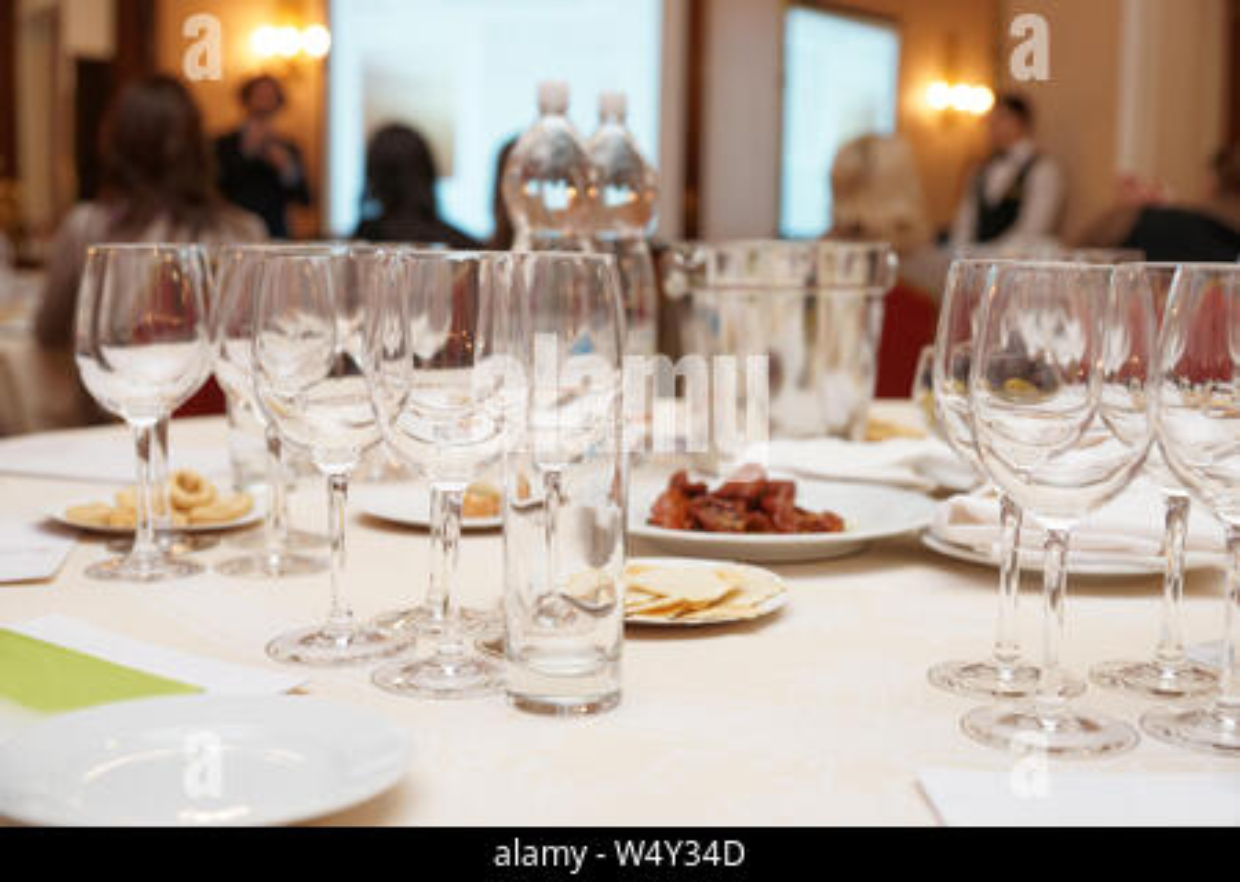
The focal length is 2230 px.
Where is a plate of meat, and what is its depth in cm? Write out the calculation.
Pixel: (772, 516)
Endpoints: (632, 516), (932, 516)
Size in the image = 932 - 632 = 300 px
Real size ≈ 18.2 cm
Depth = focal length * real size / size in the image = 2230 * 18.2 / 300 = 135.3 cm
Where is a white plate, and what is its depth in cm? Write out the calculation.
Pixel: (811, 497)
Endpoints: (629, 533), (932, 514)
Size in the image = sqrt((932 - 629)^2 + (533 - 514)^2) = 304 px
Real size ≈ 19.2 cm
Depth = focal length * real size / size in the image = 2230 * 19.2 / 304 = 140.8 cm
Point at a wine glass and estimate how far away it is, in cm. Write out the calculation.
Pixel: (1062, 456)
Endpoints: (1051, 753), (1062, 268)
Size in the image = sqrt((1062 - 1051)^2 + (753 - 268)^2) = 485 px
Real size ≈ 22.8 cm
Depth = focal length * real size / size in the image = 2230 * 22.8 / 485 = 104.8 cm
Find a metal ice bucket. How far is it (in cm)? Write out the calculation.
Pixel: (792, 323)
Endpoints: (679, 246), (874, 381)
Size in the image = sqrt((874 - 679)^2 + (381 - 246)^2) = 237 px
Real size ≈ 18.2 cm
Depth = focal length * real size / size in the image = 2230 * 18.2 / 237 = 171.2 cm
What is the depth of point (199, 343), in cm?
134.1
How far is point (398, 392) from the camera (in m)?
1.098
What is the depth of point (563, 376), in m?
1.044
